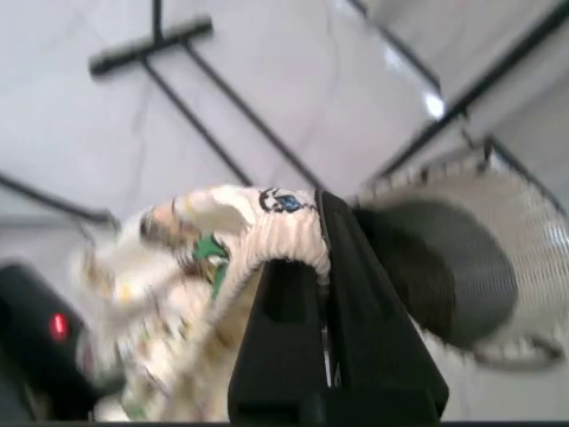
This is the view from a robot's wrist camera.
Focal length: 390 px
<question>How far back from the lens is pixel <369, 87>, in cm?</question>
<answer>133.0 cm</answer>
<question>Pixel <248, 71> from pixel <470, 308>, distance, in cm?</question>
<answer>90.5 cm</answer>
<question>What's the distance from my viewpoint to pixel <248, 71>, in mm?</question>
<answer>1191 mm</answer>
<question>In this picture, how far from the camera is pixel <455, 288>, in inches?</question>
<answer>36.8 in</answer>
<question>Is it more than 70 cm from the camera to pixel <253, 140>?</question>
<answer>Yep</answer>
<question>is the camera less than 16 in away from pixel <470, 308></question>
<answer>Nope</answer>
